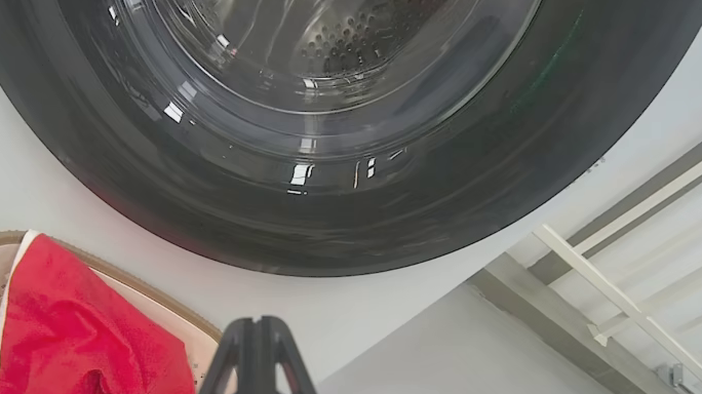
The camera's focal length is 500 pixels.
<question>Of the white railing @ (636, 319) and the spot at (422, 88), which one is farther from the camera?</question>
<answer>white railing @ (636, 319)</answer>
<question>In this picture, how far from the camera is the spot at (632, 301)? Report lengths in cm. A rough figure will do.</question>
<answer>178</answer>
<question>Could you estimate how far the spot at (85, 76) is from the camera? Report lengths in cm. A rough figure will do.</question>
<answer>40</answer>
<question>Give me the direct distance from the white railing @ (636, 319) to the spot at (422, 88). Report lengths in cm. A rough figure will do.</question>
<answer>170</answer>
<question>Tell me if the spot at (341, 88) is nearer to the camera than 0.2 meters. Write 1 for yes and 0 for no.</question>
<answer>0</answer>
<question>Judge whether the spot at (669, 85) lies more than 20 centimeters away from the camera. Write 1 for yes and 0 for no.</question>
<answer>1</answer>
